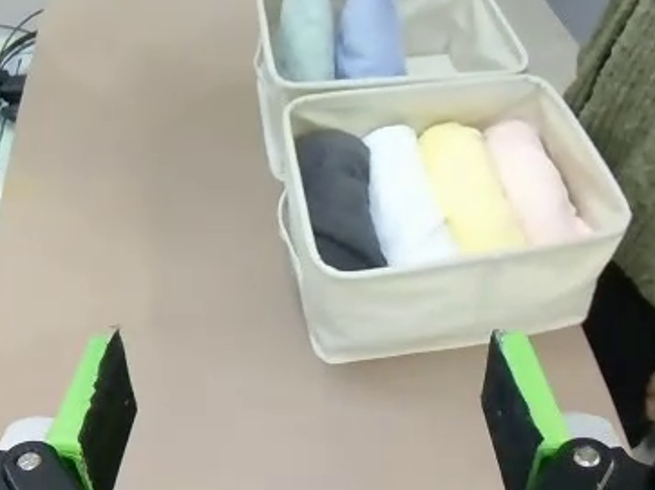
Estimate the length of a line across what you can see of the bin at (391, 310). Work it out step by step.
Physical size ≈ 25.9 cm
Edge pixels: (437, 83), (471, 344)
Size in pixels = √((471 − 437)² + (344 − 83)²) = 263 px
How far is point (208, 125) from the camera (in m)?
0.801
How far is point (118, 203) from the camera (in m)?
0.718
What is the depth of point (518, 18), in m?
2.502
